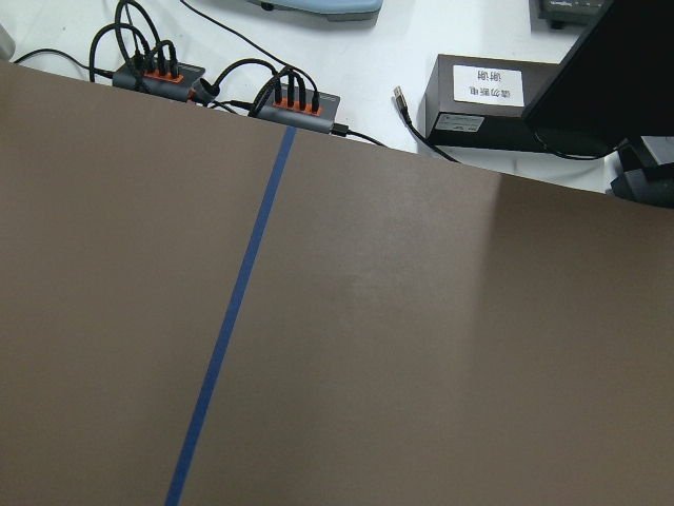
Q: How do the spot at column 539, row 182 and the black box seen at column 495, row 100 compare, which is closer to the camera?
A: The spot at column 539, row 182.
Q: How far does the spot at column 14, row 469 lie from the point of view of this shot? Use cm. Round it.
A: 37 cm.
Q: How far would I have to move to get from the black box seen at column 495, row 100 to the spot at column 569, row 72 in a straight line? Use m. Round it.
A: 0.15 m.
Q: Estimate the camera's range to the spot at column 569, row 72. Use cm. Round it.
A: 40 cm.
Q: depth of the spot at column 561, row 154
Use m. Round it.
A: 0.57 m.
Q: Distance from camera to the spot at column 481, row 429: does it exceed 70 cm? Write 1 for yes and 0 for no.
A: 0
